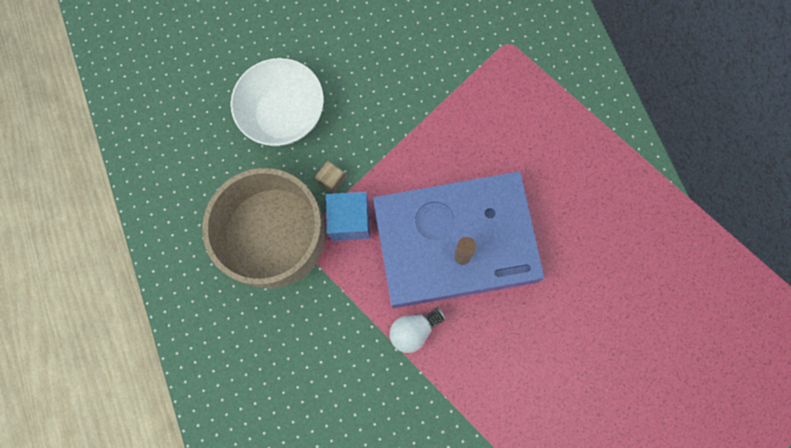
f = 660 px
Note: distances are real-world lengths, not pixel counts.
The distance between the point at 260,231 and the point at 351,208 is 0.103 m.
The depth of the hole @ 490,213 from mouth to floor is 0.011 m.
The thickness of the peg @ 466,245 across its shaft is 0.017 m.
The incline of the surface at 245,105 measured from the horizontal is 55°.
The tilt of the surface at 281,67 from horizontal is 65°.
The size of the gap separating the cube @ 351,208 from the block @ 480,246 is 0.006 m.
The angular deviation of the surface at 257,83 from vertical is 34°.
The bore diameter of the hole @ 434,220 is 0.038 m.
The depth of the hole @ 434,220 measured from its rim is 0.004 m.
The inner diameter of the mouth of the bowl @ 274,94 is 0.090 m.
